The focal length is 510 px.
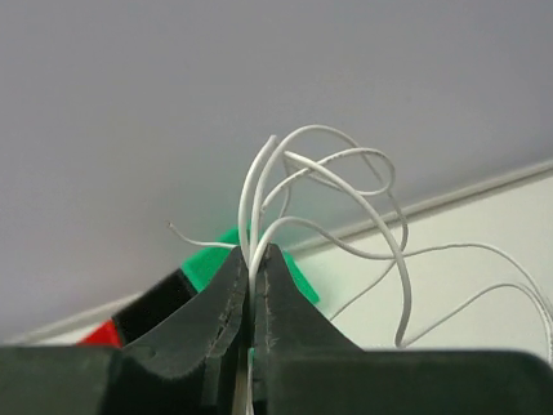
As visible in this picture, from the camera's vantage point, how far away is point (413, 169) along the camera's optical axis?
0.729 metres

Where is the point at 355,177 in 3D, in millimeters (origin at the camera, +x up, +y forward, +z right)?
(44, 741, 114)

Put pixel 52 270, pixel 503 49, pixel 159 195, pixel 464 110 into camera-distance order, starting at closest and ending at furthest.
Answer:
pixel 503 49 < pixel 464 110 < pixel 159 195 < pixel 52 270

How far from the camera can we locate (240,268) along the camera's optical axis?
12.2cm

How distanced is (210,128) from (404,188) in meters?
0.294

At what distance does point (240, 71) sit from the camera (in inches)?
25.39

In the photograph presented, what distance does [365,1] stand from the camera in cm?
58.9

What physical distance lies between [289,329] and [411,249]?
2.071ft

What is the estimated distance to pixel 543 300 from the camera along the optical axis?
541 millimetres

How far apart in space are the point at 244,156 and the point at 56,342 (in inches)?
19.07

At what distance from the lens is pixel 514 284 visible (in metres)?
0.575

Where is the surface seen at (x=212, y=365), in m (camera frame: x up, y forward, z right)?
(-0.021, 0.068, -0.008)

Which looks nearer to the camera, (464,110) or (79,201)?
(464,110)

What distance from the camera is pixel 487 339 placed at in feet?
1.775

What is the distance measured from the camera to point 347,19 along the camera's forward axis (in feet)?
1.978

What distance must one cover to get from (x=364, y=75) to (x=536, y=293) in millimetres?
326

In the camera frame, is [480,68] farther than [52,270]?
No
